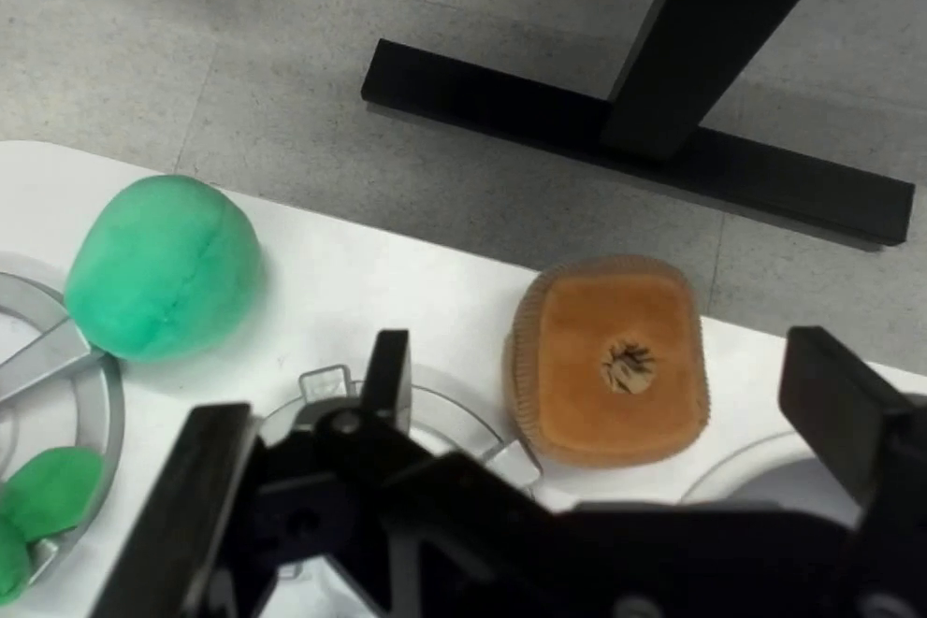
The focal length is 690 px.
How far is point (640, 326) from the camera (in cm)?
24.5
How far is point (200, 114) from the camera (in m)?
0.814
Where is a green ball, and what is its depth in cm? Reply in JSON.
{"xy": [165, 280], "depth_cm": 23.2}
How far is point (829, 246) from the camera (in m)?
0.778
